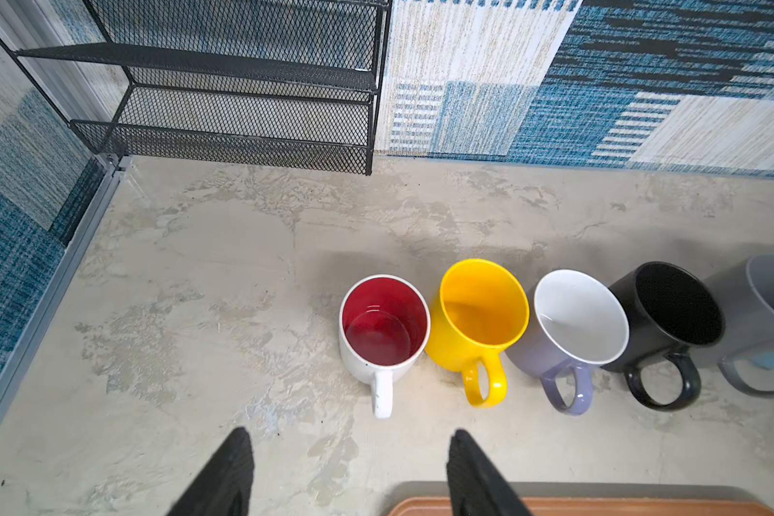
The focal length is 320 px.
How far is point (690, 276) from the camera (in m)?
0.316
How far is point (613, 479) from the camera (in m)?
0.315
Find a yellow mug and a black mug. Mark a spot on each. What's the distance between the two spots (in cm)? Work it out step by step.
Yellow mug: pixel (477, 277), depth ~ 32.9 cm
Black mug: pixel (670, 305), depth ~ 33.8 cm
Gap in the image plane ~ 20.8 cm
Depth gap = 33.8 - 32.9 = 0.9 cm
Total distance = sqrt(gap in the image plane**2 + depth gap**2) = sqrt(20.8**2 + 0.9**2) = 20.8 cm
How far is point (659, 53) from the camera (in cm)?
41.4
